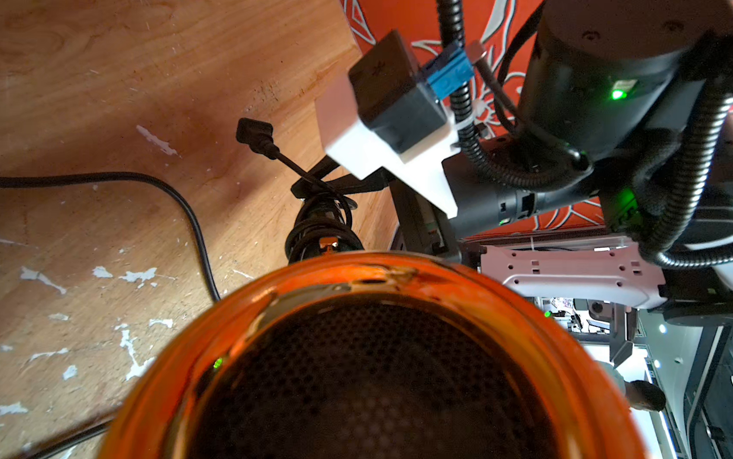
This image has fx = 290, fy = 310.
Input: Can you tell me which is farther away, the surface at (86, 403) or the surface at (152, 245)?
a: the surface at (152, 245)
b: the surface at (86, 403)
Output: a: the surface at (152, 245)
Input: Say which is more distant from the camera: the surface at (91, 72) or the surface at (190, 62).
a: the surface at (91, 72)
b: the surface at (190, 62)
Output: b: the surface at (190, 62)
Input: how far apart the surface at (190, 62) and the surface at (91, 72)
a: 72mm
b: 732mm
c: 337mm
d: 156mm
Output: a: 72mm
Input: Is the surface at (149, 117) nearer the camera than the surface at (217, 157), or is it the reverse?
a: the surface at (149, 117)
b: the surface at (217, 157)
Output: a: the surface at (149, 117)
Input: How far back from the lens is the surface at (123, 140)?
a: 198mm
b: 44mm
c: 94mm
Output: a: 198mm
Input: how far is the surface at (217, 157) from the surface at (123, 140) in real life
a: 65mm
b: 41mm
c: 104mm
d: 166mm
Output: a: 65mm
